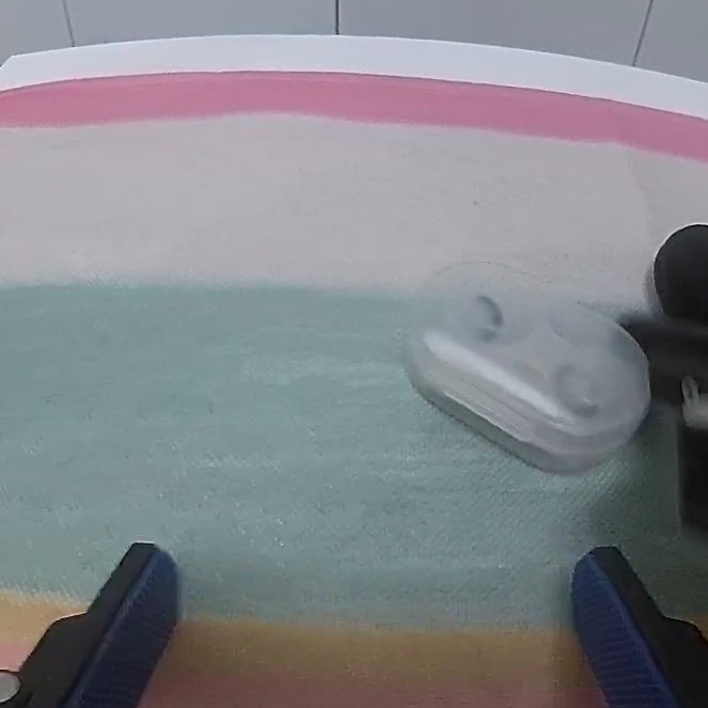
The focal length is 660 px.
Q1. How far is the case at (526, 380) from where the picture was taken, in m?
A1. 0.150 meters

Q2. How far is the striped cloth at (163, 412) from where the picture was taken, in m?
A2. 0.142 meters

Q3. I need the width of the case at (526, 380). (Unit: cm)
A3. 5.8 centimeters

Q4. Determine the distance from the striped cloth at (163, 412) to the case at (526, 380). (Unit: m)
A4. 0.084 meters

